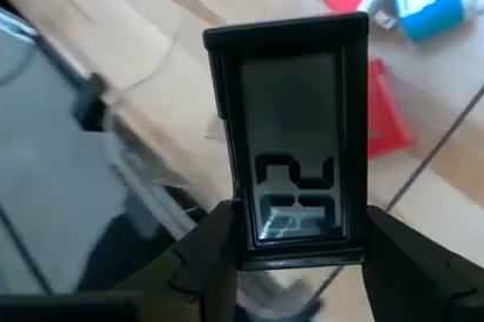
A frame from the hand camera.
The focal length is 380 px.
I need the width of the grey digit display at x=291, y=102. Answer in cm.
2.3 cm.
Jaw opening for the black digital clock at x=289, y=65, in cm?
3.4 cm.
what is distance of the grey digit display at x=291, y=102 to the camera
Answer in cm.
9.4 cm.
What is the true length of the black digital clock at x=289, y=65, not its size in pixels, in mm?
62 mm.
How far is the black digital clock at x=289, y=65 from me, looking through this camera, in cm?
9.0 cm.
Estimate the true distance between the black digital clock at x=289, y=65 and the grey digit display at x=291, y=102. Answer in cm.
0.9 cm.
